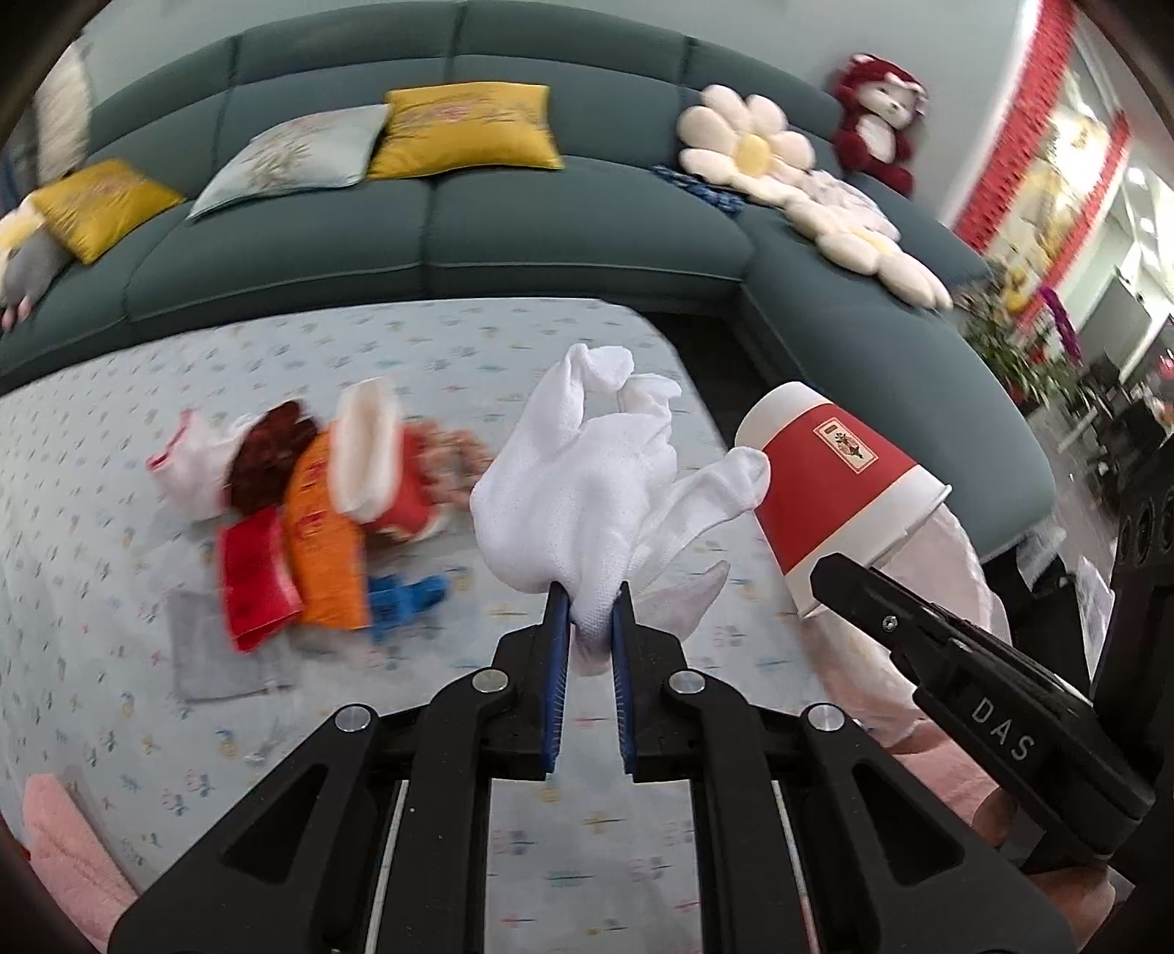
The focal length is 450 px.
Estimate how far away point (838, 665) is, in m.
0.26
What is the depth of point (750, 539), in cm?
32.8
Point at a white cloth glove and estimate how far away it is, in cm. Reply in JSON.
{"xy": [580, 505], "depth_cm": 12.1}
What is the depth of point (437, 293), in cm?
78.4
